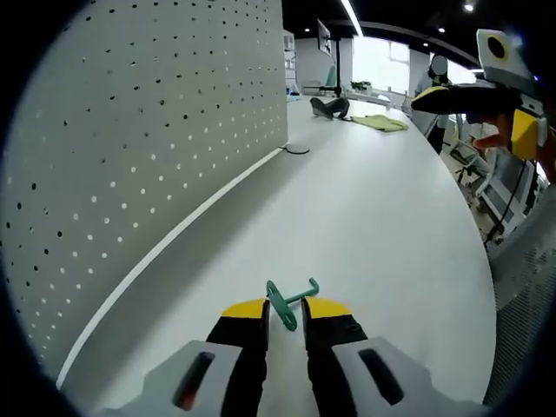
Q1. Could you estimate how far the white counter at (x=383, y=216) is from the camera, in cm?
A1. about 21.1 cm

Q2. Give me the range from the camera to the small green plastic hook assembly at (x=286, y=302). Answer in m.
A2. about 0.136 m

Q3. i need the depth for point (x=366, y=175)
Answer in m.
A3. about 0.292 m

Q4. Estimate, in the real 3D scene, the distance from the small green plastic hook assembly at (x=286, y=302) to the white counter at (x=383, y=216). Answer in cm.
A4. about 16.3 cm

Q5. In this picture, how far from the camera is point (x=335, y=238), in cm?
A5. about 19.1 cm

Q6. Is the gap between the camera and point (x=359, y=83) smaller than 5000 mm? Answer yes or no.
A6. yes

